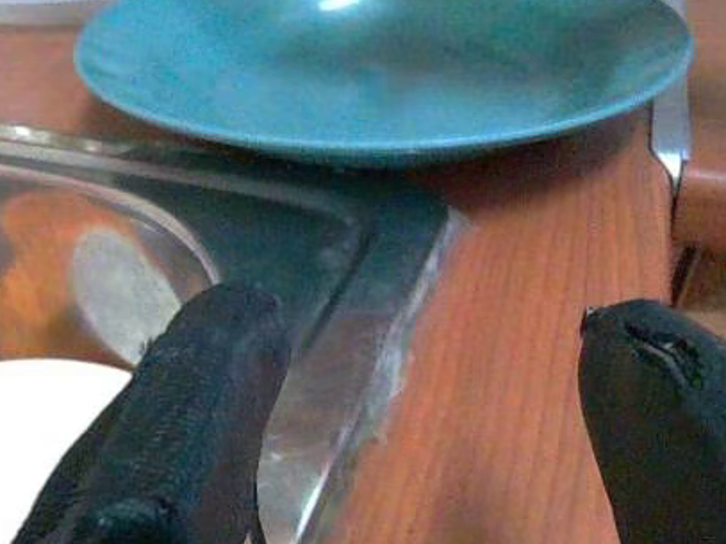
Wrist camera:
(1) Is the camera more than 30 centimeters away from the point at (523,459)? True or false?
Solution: False
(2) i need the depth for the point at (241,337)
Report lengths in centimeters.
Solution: That's 8.4 centimeters.
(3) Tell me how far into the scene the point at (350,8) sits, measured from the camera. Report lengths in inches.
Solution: The point at (350,8) sits about 14.2 inches away.
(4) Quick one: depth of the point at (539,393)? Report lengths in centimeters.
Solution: Depth: 17.5 centimeters.
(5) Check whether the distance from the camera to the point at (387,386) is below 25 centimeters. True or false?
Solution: True
